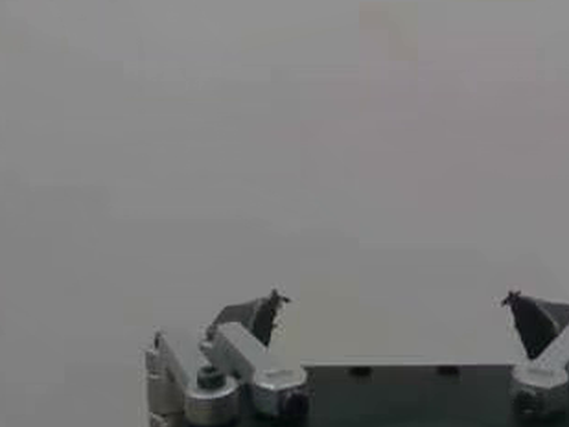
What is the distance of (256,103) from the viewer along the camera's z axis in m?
0.643

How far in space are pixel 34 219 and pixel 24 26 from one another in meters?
0.204

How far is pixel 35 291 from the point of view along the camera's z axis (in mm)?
703

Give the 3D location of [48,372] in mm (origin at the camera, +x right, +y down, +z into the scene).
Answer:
(-255, 173, 713)

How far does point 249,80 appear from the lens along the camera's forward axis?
641mm

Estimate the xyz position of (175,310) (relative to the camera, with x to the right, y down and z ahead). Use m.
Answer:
(-0.113, 0.102, 0.675)

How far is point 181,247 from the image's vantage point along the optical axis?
0.674 metres

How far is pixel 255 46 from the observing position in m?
0.637

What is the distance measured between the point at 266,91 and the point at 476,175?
240 mm

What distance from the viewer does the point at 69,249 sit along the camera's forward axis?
0.690 meters

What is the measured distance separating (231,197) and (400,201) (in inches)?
7.10

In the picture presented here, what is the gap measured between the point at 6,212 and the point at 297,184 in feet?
1.034

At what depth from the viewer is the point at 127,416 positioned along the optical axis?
70.6cm

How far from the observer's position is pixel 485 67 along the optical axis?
61.3 centimetres

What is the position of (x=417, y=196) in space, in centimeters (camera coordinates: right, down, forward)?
(14.2, -1.9, 63.6)

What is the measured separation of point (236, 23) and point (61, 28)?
18.4 cm

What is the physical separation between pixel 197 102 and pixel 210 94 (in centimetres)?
1.6

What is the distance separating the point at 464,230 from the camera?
63.5cm
